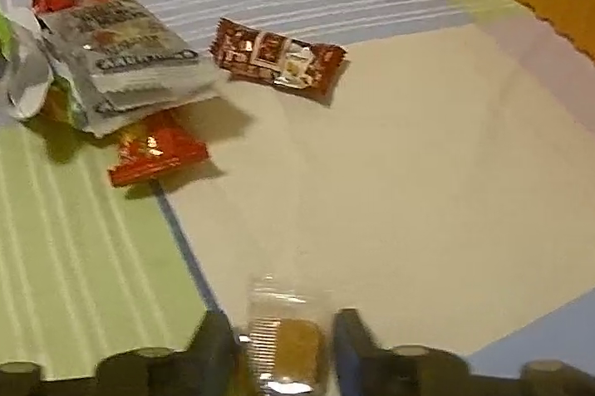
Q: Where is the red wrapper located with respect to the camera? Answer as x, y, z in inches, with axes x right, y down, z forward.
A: (-1.6, -0.4, 7.9)
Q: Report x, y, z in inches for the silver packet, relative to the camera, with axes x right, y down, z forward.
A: (-2.1, -1.5, 7.8)
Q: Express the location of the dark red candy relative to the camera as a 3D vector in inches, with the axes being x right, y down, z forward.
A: (0.0, -1.8, 9.4)
